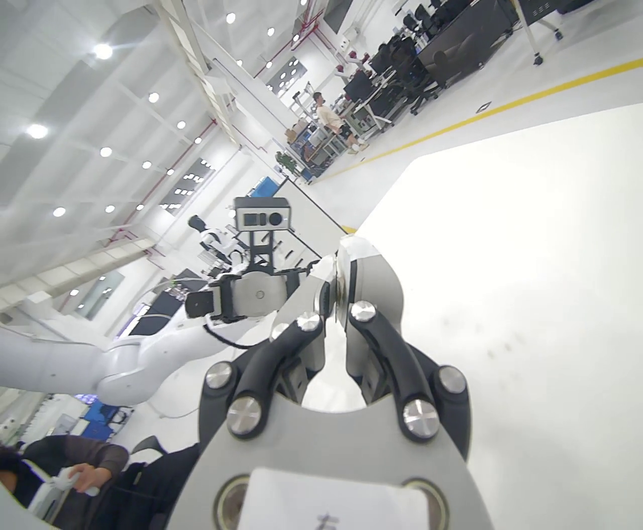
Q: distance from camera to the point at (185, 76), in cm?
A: Estimated at 394.7 cm.
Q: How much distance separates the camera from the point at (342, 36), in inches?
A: Around 201.3 in.
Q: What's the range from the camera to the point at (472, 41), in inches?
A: The point at (472, 41) sits about 111.0 in away.
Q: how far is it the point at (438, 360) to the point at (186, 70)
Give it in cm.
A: My estimate is 549.7 cm.
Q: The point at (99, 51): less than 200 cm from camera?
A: no
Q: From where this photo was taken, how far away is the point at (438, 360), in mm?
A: I'd say 268 mm.
